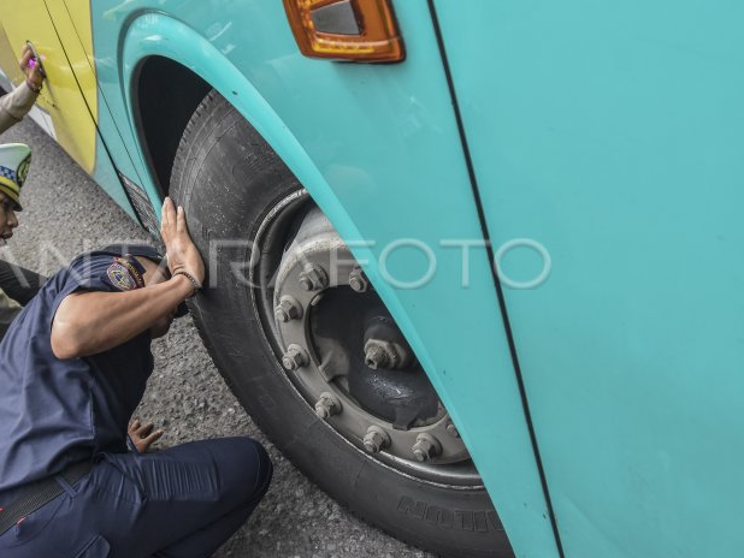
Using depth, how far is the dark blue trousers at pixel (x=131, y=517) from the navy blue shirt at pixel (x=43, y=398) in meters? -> 0.29 m
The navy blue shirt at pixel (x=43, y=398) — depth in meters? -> 2.58 m
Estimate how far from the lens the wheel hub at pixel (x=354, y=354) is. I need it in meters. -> 2.39 m
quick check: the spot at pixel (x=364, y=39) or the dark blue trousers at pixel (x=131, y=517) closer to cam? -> the spot at pixel (x=364, y=39)
